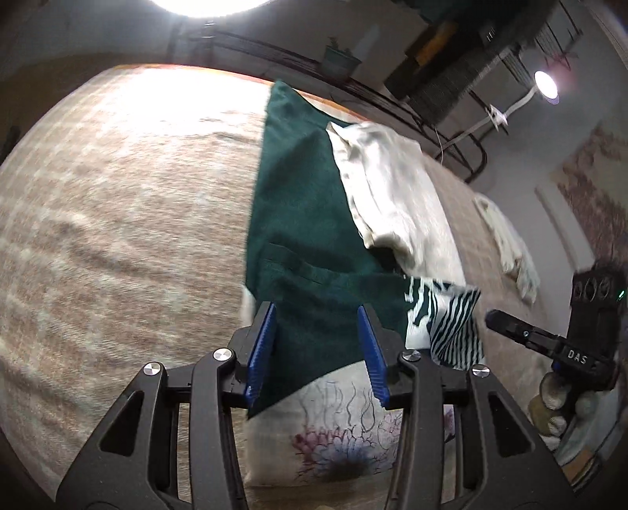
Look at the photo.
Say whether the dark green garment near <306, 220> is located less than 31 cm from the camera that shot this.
Yep
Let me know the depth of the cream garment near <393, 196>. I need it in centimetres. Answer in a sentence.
The cream garment near <393, 196> is at a depth of 27.6 cm.
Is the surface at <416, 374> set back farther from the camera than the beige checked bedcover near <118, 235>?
Nope
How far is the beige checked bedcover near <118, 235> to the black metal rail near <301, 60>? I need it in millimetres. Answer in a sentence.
A straight line from the beige checked bedcover near <118, 235> to the black metal rail near <301, 60> would be 1020 mm long.
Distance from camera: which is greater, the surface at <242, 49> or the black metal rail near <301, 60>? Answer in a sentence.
Comparing how far the surface at <242, 49> and the black metal rail near <301, 60> are from the camera, the farther is the black metal rail near <301, 60>.
